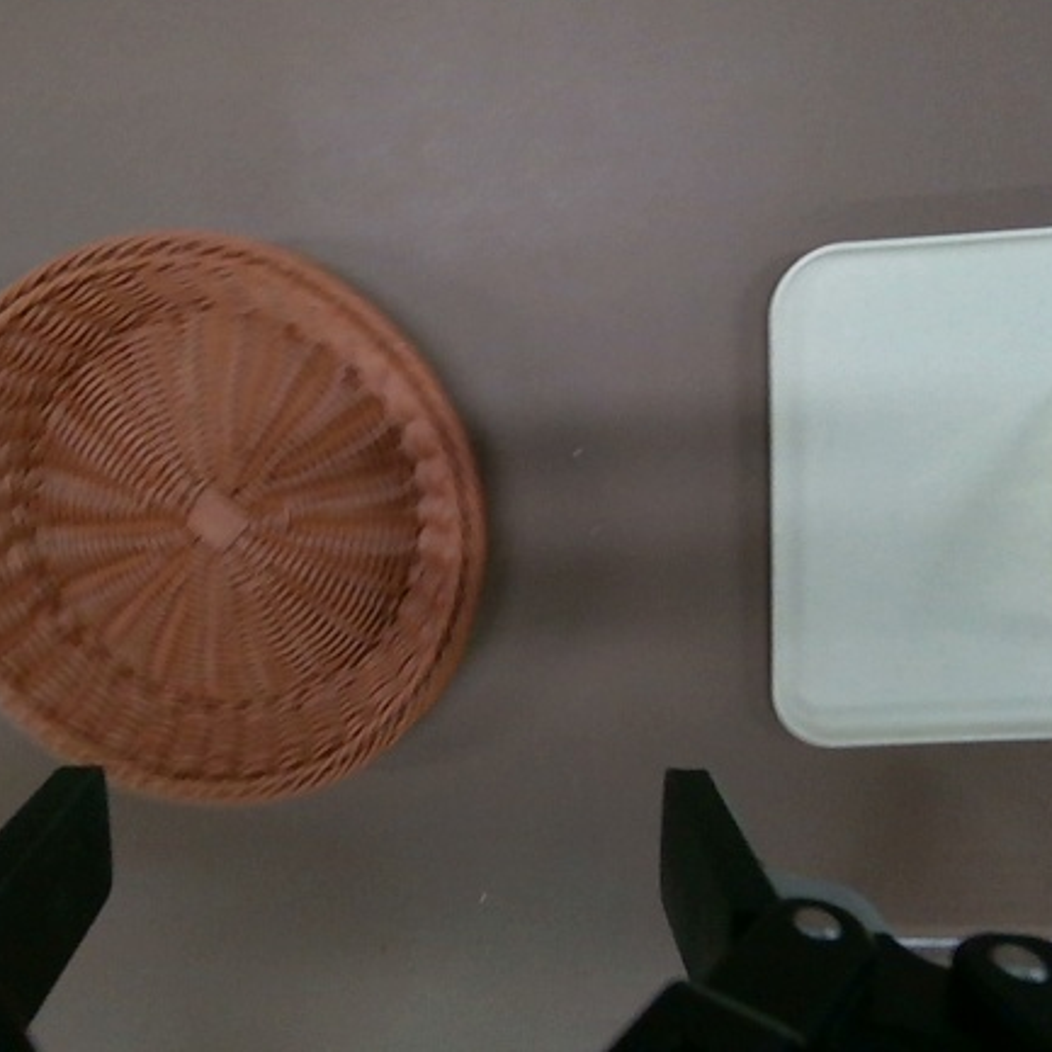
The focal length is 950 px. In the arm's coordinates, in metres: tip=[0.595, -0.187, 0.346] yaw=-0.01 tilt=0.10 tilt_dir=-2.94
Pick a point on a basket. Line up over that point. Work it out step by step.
Basket: at (200, 499)
Going straight down, the gripper lands at: (498, 459)
Offset right in the picture ≈ -0.160 m
Offset up in the picture ≈ -0.020 m
Picture right, in the arm's axes = (cos(yaw), sin(yaw)) = (cos(-0.01), sin(-0.01)) = (1.000, -0.010)
Picture up, in the arm's axes = (-sin(yaw), cos(yaw)) = (0.010, 1.000)
Move = offset right · picture right + offset up · picture up = -0.160 · (1.000, -0.010) + (-0.020) · (0.010, 1.000) = (-0.160, -0.018) m
Goal = tip + move = (0.595, -0.187) + (-0.160, -0.018) = (0.435, -0.205) m
Length of the move = √((-0.160)² + (-0.018)²) = 0.161 m
Lined up before moving (within 0.02 m)? 0.161 ≥ 0.02, so no
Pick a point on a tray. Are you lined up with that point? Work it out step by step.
Tray: at (929, 358)
Going straight down, the gripper lands at: (498, 459)
Offset right in the picture ≈ 0.215 m
Offset up in the picture ≈ 0.051 m
Picture right, in the arm's axes = (cos(yaw), sin(yaw)) = (cos(-0.01), sin(-0.01)) = (1.000, -0.010)
Picture up, in the arm's axes = (-sin(yaw), cos(yaw)) = (0.010, 1.000)
Move = offset right · picture right + offset up · picture up = 0.215 · (1.000, -0.010) + 0.051 · (0.010, 1.000) = (0.216, 0.049) m
Goal = tip + move = (0.595, -0.187) + (0.216, 0.049) = (0.811, -0.138) m
Length of the move = √(0.216² + 0.049²) = 0.221 m
Lined up (within 0.02 m)? 0.221 ≥ 0.02, so no
